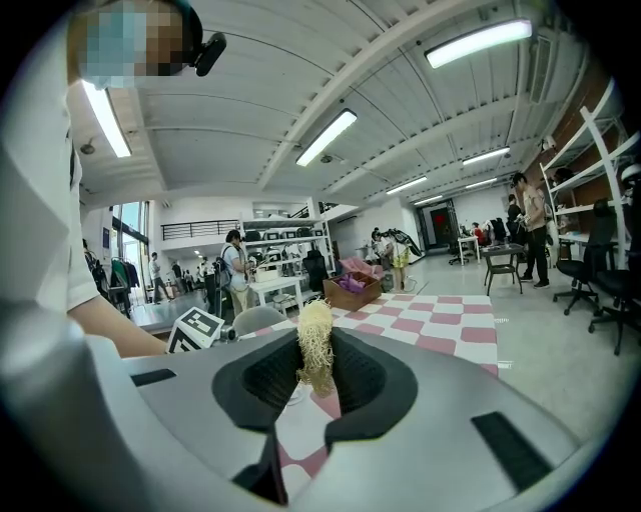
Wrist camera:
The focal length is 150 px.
Give me the range from the camera to pixel (x=250, y=167).
Approximately 8.6 feet.

Give me the range from the camera to pixel (x=372, y=179).
Approximately 13.0 feet.

Give me the range from the camera to pixel (x=401, y=181).
Approximately 14.0 feet.

